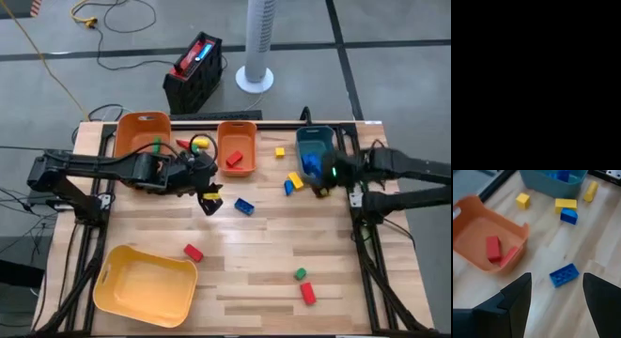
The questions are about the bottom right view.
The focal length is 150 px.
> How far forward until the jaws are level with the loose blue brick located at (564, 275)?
224 millimeters
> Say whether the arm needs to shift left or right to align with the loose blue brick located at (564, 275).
Right
